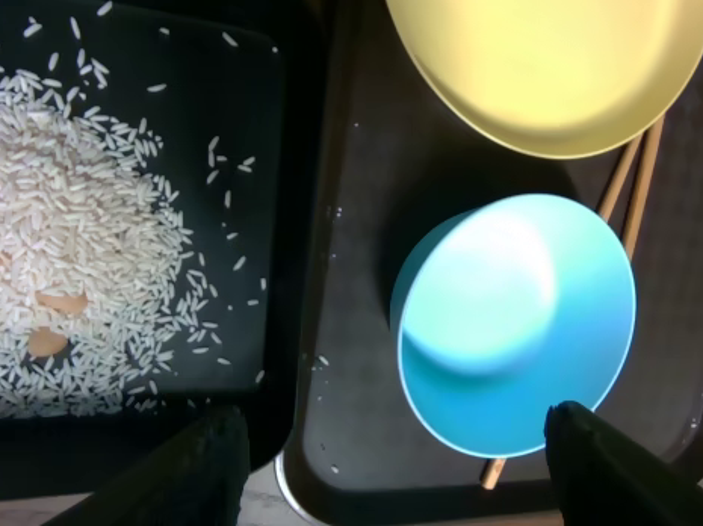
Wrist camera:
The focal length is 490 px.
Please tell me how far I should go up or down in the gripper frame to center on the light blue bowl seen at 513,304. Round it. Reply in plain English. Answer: It's 0.07m down.
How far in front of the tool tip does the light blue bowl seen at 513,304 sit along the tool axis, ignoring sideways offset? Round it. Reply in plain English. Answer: 0.15m ahead.
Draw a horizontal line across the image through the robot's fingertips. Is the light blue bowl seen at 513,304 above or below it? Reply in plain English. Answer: The light blue bowl seen at 513,304 appears above the robot's fingertips in the image.
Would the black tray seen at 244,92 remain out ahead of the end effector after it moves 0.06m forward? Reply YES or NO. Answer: YES.
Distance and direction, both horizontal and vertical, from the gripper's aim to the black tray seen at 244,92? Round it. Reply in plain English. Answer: Shift 0.06m left and 0.04m up.
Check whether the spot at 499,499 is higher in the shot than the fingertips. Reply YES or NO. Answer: NO.
